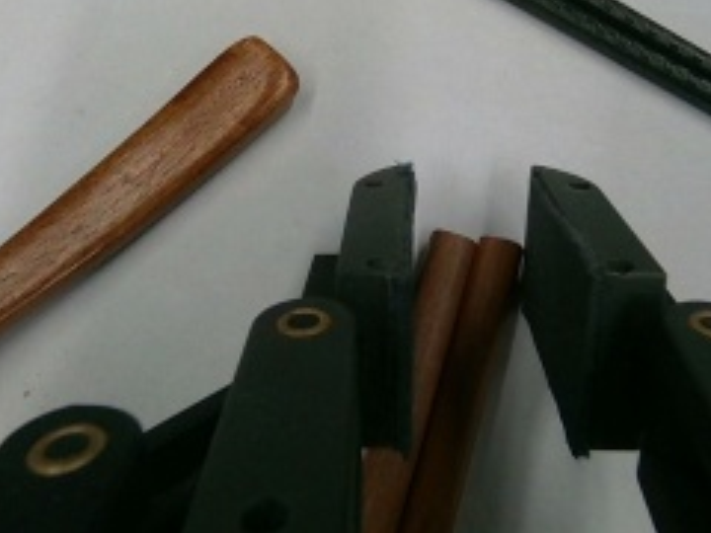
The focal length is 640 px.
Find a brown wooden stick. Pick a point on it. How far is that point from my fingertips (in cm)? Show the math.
Where the fingertips would meet: pixel (473, 217), depth ≈ 11.2 cm
Brown wooden stick: pixel (241, 90), depth ≈ 11.9 cm
Forward = object depth - fingertip depth = 11.9 - 11.2 = 0.7 cm
Right of the fingertips ≈ -4.2 cm
Down from the fingertips ≈ -2.3 cm
Straight-line distance = √(forward² + right² + down²) = √(0.7² + (-4.2)² + (-2.3)²) = 4.8 cm
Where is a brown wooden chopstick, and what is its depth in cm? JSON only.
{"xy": [448, 265], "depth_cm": 9.4}
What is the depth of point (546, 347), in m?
0.08
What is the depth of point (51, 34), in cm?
13.0
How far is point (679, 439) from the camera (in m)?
0.06
